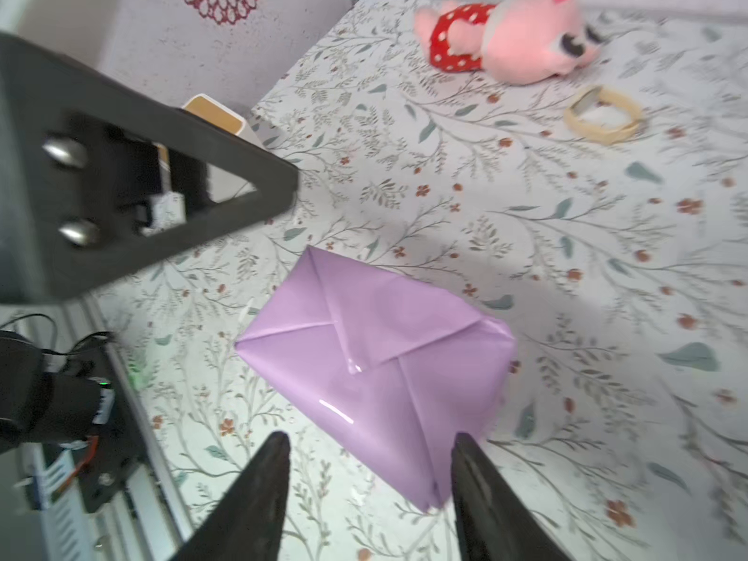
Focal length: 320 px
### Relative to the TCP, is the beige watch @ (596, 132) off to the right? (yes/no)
Yes.

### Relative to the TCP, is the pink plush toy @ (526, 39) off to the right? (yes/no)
Yes.

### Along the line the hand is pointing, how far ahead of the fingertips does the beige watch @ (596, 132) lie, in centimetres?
About 27.3 cm.

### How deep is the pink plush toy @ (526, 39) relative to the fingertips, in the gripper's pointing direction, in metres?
About 0.332 m.

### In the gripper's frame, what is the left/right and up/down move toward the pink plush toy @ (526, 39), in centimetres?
Right 16.7 cm, then up 13.9 cm.

